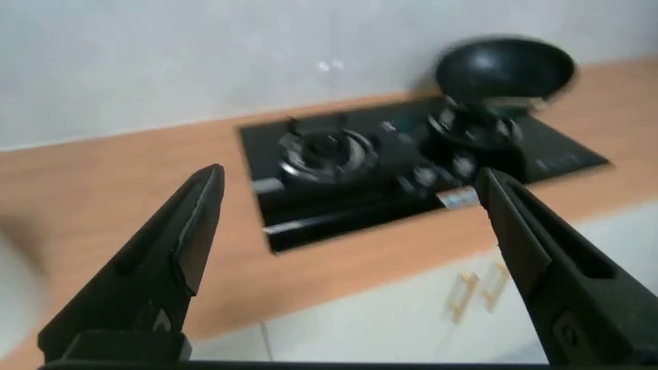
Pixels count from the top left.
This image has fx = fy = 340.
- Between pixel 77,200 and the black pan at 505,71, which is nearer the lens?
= pixel 77,200
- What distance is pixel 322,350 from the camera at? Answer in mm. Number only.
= 586
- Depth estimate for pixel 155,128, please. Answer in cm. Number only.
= 81
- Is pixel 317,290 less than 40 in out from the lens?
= Yes
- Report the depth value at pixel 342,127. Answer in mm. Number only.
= 811
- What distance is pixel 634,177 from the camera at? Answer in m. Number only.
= 0.69
